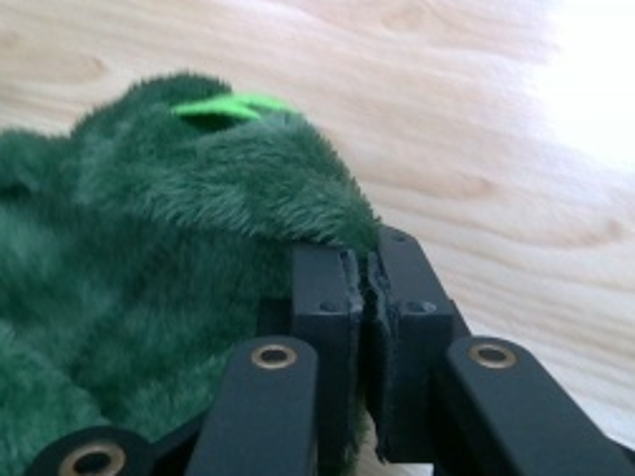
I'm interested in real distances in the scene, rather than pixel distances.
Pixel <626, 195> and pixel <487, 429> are 11.2 cm apart.
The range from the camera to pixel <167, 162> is 10.2 cm.
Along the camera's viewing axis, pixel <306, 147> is 10.4 cm out.
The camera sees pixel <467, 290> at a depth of 13.6 cm.
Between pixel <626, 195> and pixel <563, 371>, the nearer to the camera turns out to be pixel <563, 371>.
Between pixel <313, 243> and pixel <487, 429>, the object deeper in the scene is pixel <313, 243>.
